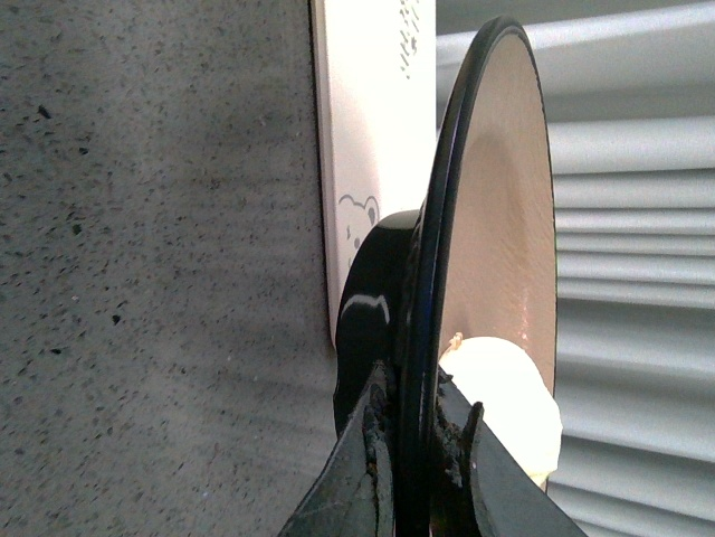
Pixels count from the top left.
The camera sees the point at (498, 449) at a depth of 3 in.
Between the point at (280, 311) and the point at (105, 177), the one lying at greater depth is the point at (280, 311).
The nearer to the camera, of the point at (388, 388) and the point at (640, 254), is the point at (388, 388).
From where the picture was taken, the point at (640, 365) is about 21 in away.
The estimated depth of the point at (392, 360) from the camera is 4 in.
